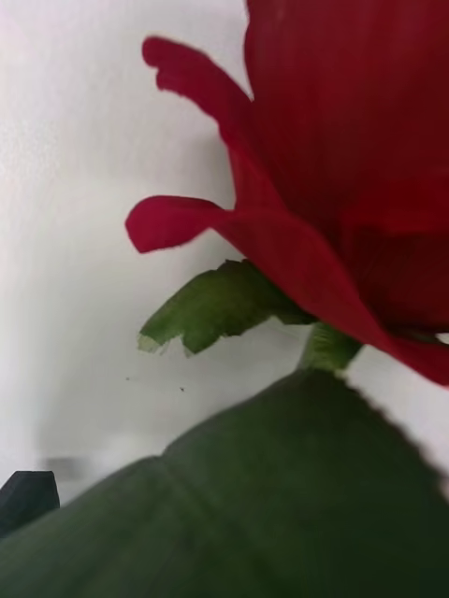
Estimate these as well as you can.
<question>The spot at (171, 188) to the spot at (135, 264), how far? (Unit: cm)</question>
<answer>2.2 cm</answer>
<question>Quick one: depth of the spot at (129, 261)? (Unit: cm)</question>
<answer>9.4 cm</answer>
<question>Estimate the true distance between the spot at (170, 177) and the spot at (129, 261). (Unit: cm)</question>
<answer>2.4 cm</answer>
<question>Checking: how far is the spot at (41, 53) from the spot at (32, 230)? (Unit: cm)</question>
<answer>3.9 cm</answer>
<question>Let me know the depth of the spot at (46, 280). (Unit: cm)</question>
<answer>9.3 cm</answer>
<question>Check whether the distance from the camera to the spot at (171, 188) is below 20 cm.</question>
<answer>yes</answer>
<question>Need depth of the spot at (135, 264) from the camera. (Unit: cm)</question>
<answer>9.5 cm</answer>
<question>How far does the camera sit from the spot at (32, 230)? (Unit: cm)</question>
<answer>8.9 cm</answer>
